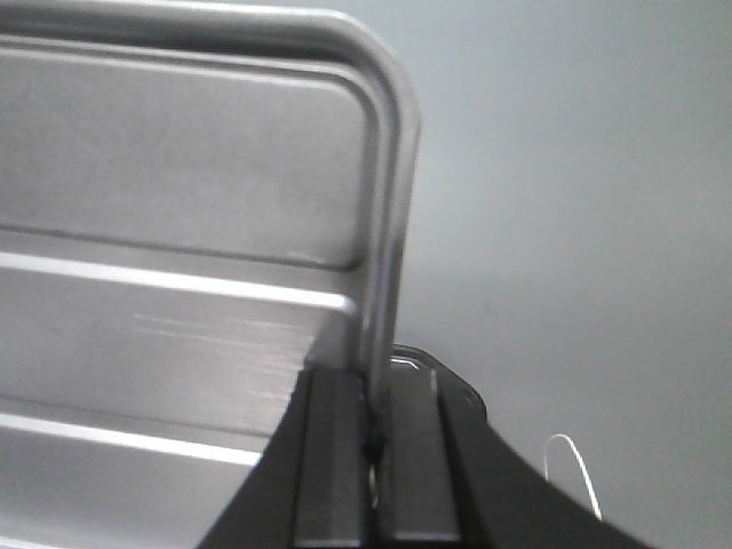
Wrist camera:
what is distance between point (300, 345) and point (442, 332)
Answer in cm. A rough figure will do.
83 centimeters

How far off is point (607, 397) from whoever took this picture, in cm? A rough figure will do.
91 centimeters

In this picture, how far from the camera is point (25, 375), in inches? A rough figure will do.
5 inches

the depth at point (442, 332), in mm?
939 millimeters

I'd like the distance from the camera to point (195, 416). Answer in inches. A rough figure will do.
5 inches

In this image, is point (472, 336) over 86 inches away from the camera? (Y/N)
N

